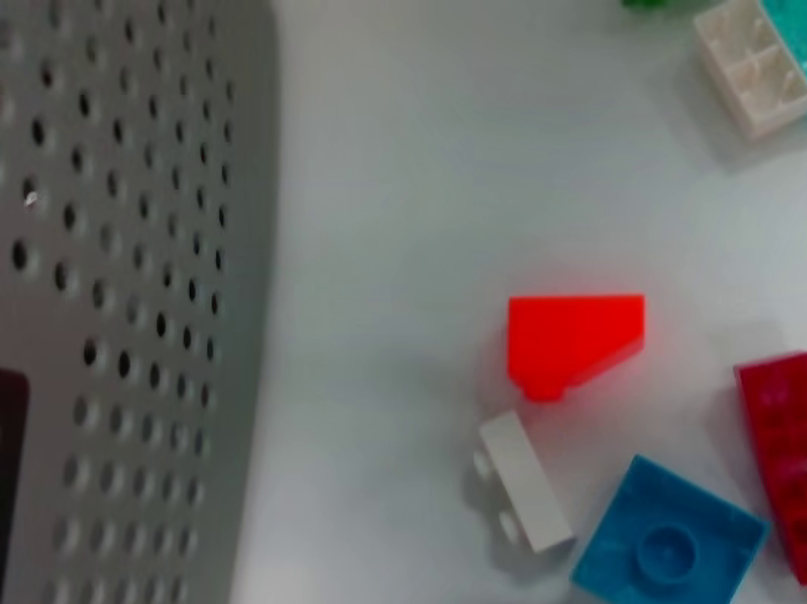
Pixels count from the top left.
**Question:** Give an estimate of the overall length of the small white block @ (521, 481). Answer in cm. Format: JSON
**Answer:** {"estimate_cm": 3.1}

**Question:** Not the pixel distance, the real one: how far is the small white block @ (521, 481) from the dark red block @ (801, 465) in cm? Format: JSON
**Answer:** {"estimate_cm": 5.9}

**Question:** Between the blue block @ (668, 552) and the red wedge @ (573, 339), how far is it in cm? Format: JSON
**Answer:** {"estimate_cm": 5.1}

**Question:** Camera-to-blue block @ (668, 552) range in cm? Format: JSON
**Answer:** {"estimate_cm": 19.5}

